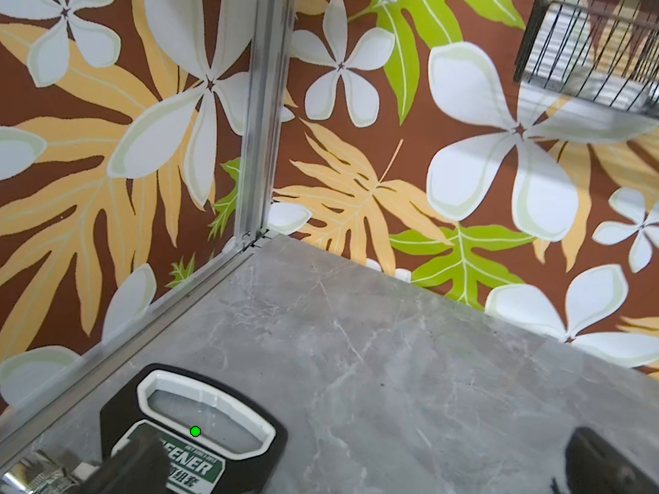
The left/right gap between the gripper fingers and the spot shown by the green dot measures 124 millimetres to the left.
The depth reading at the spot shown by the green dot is 298 millimetres.
